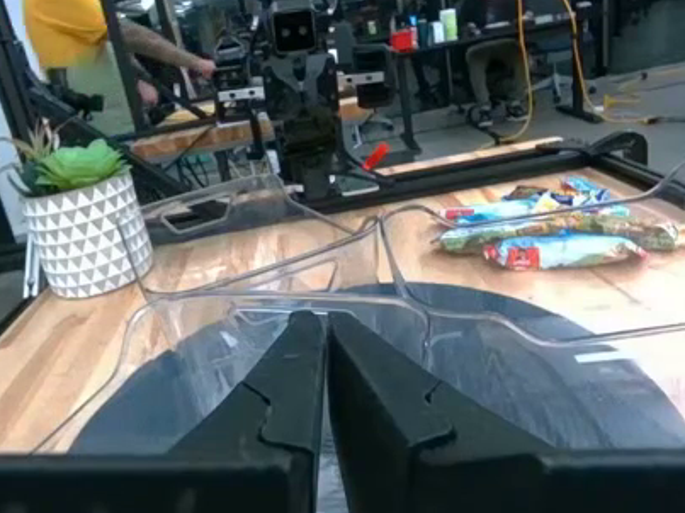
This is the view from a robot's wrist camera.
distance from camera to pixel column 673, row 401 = 34.3 cm
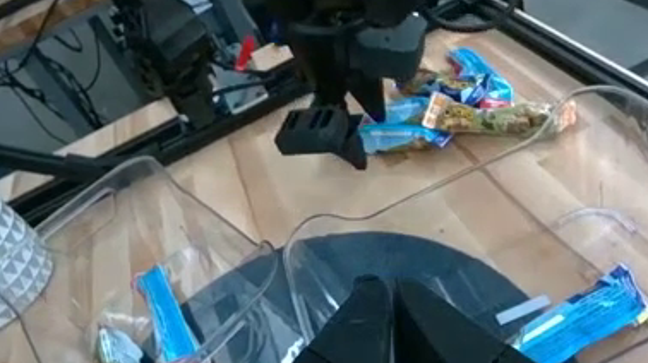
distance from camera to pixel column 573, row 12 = 217.3 cm
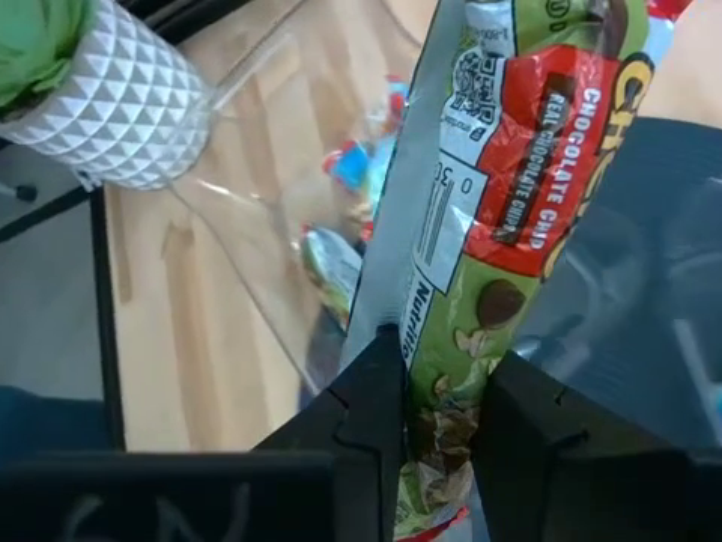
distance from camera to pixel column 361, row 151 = 33.9 cm
